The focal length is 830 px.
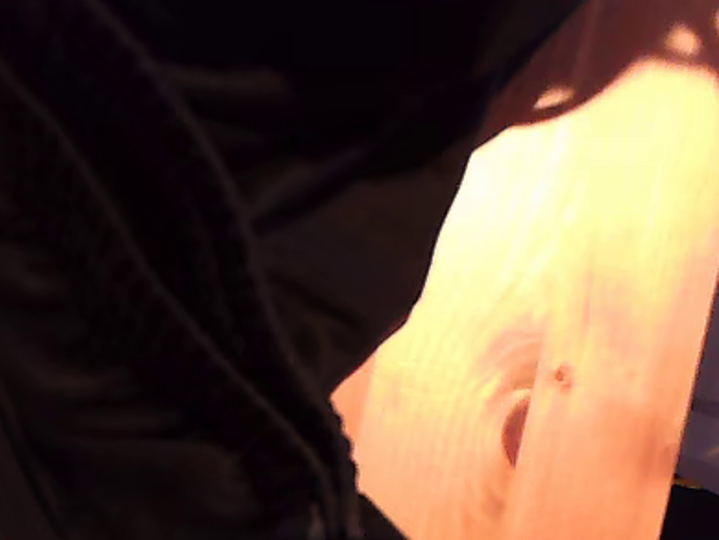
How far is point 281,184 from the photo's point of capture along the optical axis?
0.23m

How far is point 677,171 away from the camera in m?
0.25

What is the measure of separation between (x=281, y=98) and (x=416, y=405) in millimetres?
93

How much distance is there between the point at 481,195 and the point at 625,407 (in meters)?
0.07

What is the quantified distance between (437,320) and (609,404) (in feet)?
0.18

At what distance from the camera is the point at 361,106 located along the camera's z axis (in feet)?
0.77

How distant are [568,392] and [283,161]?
104 mm

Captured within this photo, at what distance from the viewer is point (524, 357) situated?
0.787ft

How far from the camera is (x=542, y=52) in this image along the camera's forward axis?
9.78 inches

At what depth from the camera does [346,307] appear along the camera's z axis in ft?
0.77

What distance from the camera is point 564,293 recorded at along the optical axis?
242 millimetres

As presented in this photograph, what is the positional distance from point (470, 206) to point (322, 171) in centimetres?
4.4

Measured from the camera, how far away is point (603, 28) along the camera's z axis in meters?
0.25

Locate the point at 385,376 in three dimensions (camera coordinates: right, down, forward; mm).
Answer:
(7, 30, 237)

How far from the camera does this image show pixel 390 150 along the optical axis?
0.783ft

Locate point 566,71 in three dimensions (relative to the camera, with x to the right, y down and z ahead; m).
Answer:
(0.058, -0.056, 0.248)

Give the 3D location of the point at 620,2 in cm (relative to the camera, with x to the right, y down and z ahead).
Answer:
(7.3, -7.5, 25.0)

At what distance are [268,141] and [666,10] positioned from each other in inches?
4.69
